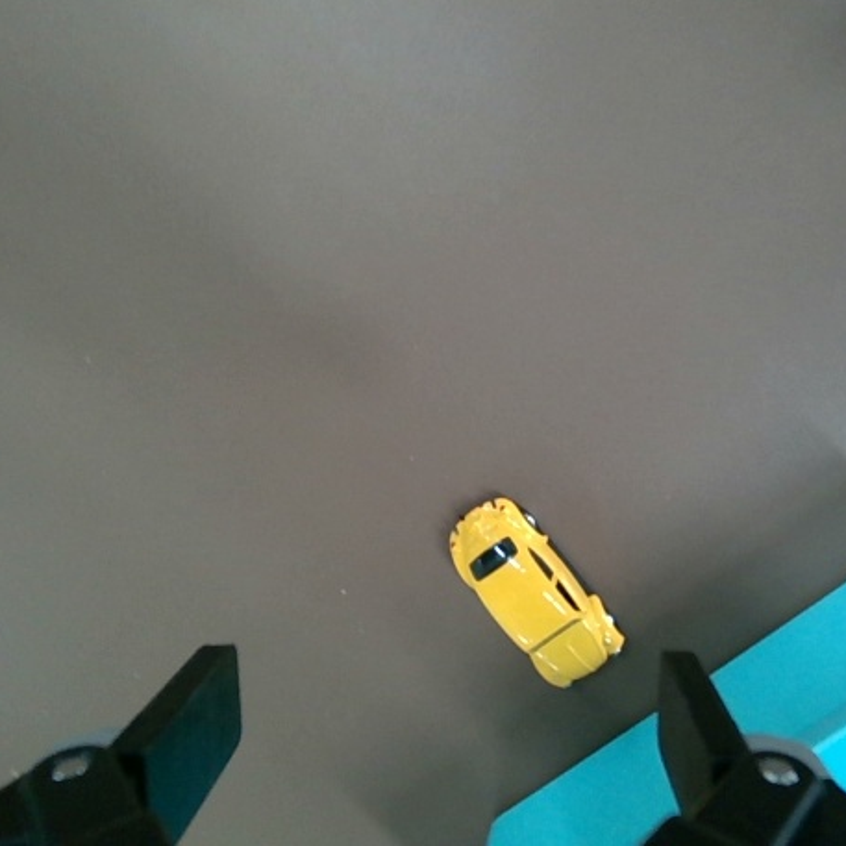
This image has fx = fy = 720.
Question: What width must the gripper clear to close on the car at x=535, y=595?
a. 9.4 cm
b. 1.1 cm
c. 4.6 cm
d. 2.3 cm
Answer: c

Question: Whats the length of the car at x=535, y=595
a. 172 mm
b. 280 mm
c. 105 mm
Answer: c

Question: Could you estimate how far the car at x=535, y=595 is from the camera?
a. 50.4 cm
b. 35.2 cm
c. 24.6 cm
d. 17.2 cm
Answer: b

